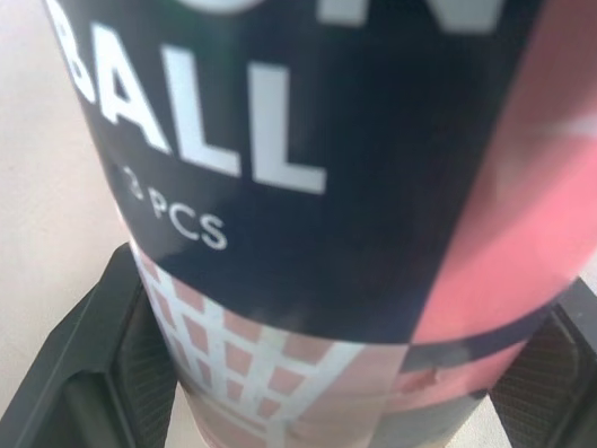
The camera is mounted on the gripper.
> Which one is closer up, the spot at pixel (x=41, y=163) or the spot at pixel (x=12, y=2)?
The spot at pixel (x=41, y=163) is in front.
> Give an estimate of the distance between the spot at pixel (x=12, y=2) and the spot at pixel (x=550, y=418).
The distance is about 18.0 cm.
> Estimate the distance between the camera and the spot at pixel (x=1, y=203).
About 11.2 cm from the camera.
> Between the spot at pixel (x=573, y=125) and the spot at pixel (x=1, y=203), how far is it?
Just about 12.6 cm.
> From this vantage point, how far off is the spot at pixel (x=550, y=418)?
Depth: 6.3 cm.
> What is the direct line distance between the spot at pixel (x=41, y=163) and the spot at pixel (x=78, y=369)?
My estimate is 8.3 cm.
